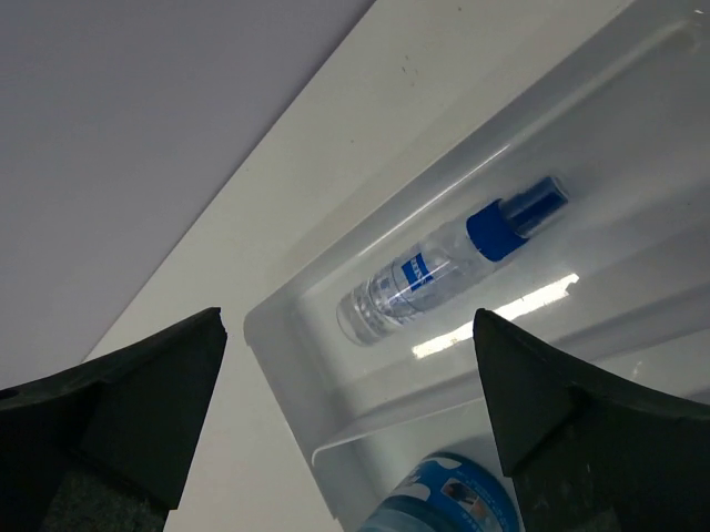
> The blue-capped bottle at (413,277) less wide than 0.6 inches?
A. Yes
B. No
B. No
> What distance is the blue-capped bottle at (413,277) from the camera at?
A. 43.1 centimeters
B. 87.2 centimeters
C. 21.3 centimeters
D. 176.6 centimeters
C. 21.3 centimeters
